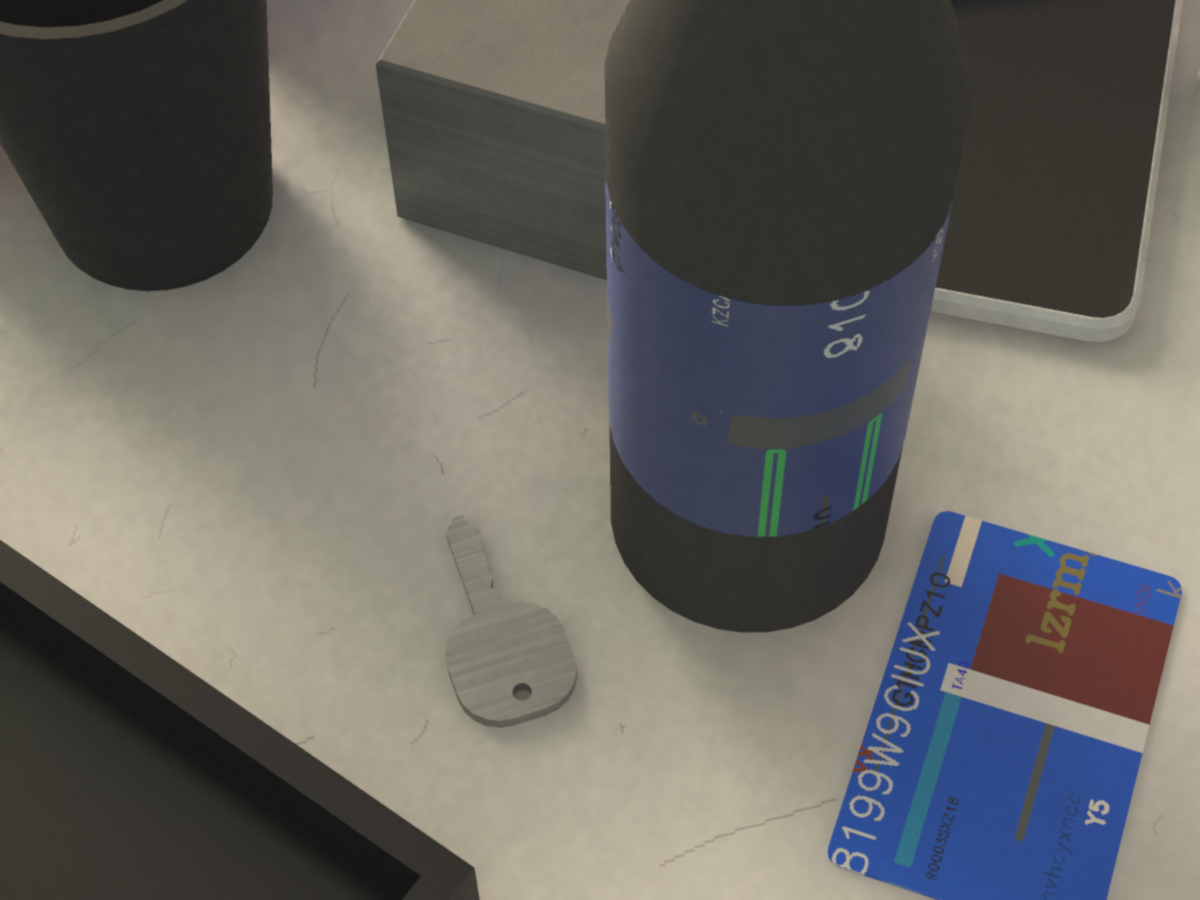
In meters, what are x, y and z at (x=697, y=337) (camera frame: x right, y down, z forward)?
(0.017, -0.019, 0.366)

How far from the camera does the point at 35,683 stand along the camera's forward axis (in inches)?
17.36

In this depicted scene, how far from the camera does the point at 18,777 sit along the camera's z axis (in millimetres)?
430

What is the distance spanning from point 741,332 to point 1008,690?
12.2 cm

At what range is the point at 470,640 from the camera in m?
0.445

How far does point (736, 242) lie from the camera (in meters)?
0.340

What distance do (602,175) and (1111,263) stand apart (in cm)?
12.0

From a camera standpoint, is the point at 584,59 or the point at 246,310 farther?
the point at 246,310

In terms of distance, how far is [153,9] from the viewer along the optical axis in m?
0.416

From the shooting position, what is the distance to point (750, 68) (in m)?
0.319

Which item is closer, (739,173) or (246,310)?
(739,173)

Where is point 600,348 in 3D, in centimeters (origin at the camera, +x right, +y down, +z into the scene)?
(0.0, -2.3, 48.9)

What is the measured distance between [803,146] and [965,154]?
0.193m

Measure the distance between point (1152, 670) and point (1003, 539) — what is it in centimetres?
4.2

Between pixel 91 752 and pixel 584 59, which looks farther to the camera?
pixel 584 59

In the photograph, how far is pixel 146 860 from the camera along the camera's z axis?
0.420 metres

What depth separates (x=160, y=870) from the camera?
419mm
